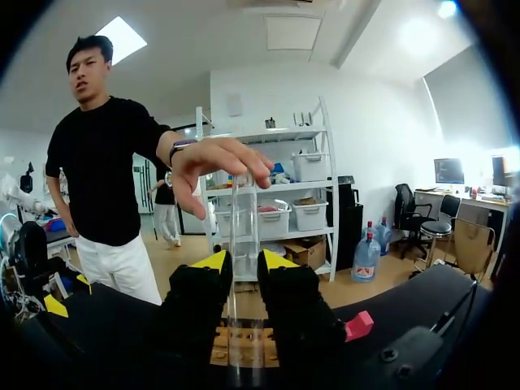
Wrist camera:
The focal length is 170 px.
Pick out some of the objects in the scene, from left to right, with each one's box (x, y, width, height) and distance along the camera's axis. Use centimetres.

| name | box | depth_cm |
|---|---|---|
| white metal shelf | [205, 126, 122, 19] | 143.5 |
| white metal shelf | [206, 180, 127, 17] | 133.4 |
| white metal shelf | [211, 223, 123, 22] | 139.2 |
| white plastic storage bin | [258, 199, 33, 40] | 130.0 |
| cardboard box | [283, 236, 43, 34] | 134.9 |
| white plastic storage bin | [292, 153, 35, 29] | 135.5 |
| white plastic storage bin | [292, 200, 36, 31] | 134.7 |
| large blue water bottle | [351, 232, 30, 50] | 118.8 |
| large blue water bottle | [375, 216, 17, 40] | 147.8 |

